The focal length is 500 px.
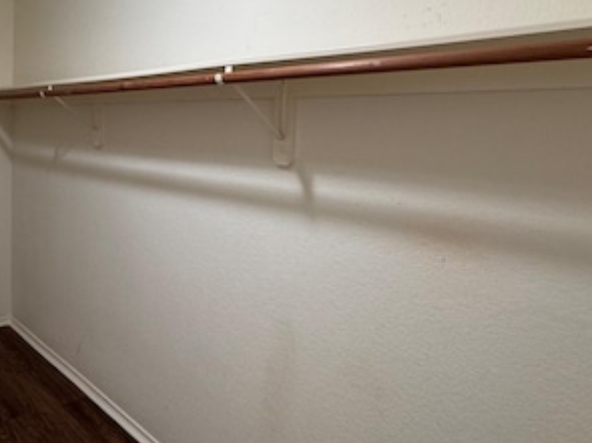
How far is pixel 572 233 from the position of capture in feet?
3.96

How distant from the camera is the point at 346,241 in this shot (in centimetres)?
149

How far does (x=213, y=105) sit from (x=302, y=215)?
521 mm

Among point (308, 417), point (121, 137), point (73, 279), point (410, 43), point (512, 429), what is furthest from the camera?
point (73, 279)

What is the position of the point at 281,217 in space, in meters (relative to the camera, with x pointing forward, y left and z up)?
(1.61, 0.07, 0.02)

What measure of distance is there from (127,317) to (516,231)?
5.23 ft

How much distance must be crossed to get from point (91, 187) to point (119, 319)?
65 cm

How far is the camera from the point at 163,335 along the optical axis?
2036 mm

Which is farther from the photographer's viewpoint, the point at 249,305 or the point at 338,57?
the point at 249,305

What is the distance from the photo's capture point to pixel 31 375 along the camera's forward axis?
2516 millimetres

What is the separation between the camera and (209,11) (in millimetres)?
1706

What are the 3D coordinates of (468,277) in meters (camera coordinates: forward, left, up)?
(1.33, -0.36, -0.11)

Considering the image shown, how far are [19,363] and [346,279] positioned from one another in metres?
2.11

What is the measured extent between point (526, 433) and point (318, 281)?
0.55 m

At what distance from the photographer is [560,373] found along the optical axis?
1.26 m

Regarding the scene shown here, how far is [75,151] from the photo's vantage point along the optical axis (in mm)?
2377

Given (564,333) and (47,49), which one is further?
(47,49)

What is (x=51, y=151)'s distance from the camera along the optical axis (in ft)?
8.31

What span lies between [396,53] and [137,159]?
1256 mm

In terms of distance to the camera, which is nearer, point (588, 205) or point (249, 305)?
point (588, 205)

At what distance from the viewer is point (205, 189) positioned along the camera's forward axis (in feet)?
5.92

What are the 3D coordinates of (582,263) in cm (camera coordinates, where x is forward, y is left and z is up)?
(121, -53, -7)

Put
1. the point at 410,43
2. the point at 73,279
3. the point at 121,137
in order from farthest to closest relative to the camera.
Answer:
the point at 73,279 → the point at 121,137 → the point at 410,43
